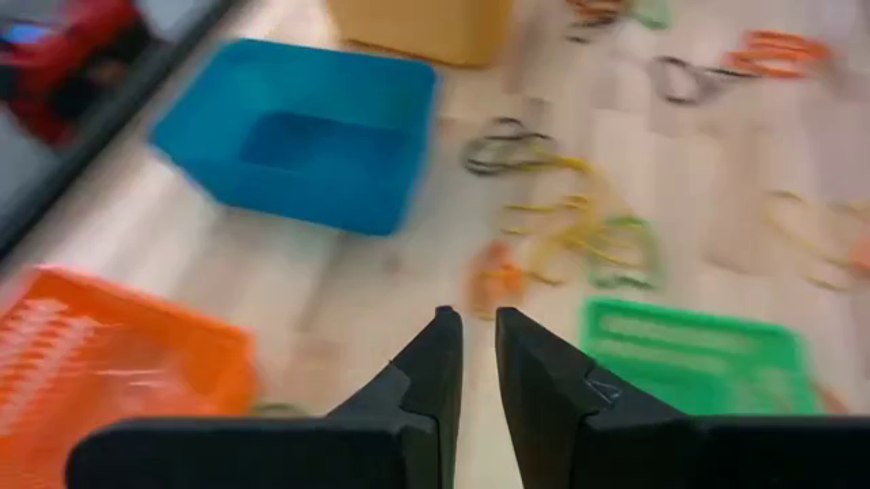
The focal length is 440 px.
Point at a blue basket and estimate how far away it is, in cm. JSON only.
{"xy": [294, 128], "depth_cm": 38.9}
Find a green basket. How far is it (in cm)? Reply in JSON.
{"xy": [721, 364], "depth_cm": 24.7}
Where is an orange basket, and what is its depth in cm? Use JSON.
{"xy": [113, 357], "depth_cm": 28.2}
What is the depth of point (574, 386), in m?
0.066
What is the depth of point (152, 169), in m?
0.371
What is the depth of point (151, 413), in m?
0.265
